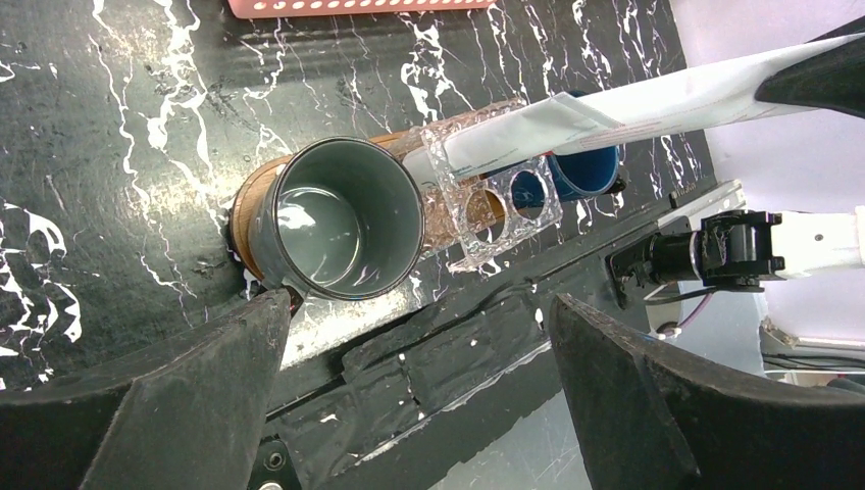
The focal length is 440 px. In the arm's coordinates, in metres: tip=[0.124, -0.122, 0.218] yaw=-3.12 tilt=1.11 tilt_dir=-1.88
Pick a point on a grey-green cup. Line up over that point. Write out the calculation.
Grey-green cup: pixel (338, 222)
Where the gripper would land: (318, 303)
Gap right in the picture ≈ 0.038 m
Gap up in the picture ≈ 0.059 m
Picture right, in the arm's axes = (cos(yaw), sin(yaw)) = (cos(-3.12), sin(-3.12)) = (-1.000, -0.022)
Picture up, in the arm's axes = (-sin(yaw), cos(yaw)) = (0.022, -1.000)
Move = gap right · picture right + gap up · picture up = 0.038 · (-1.000, -0.022) + 0.059 · (0.022, -1.000) = (-0.037, -0.060) m
Target = tip + move = (0.124, -0.122) + (-0.037, -0.060) = (0.087, -0.182) m
Length of the move = √((-0.037)² + (-0.060)²) = 0.070 m
Lined up already (within 0.02 m)? 0.070 ≥ 0.02, so no
